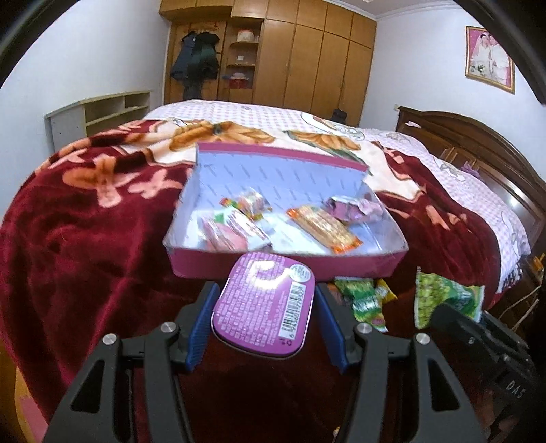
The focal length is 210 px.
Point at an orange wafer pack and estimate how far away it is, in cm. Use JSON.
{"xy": [322, 229], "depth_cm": 26.7}
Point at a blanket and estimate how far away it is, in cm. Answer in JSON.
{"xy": [85, 239], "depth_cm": 18.6}
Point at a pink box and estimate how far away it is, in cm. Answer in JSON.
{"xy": [259, 266], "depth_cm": 11.6}
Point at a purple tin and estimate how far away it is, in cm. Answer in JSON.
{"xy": [263, 306], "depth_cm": 9.9}
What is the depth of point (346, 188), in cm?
33.9
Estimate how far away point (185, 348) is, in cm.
6.9
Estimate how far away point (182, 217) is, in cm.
23.5
